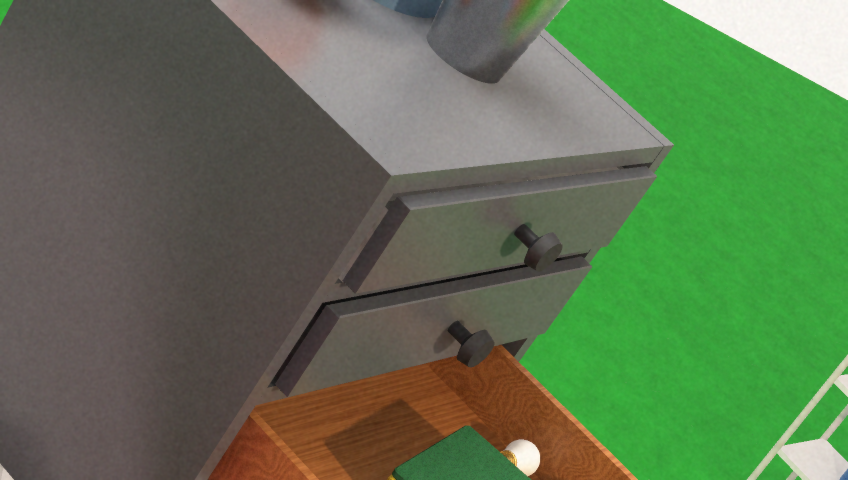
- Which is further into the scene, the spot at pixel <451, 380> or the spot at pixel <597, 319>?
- The spot at pixel <597, 319>, I'd say.
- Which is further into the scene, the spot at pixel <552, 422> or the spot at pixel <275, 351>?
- The spot at pixel <552, 422>, I'd say.
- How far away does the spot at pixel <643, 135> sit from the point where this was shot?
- Approximately 144 centimetres.
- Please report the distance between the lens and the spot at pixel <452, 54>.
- The depth is 135 centimetres.
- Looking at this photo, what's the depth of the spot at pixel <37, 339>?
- Approximately 133 centimetres.
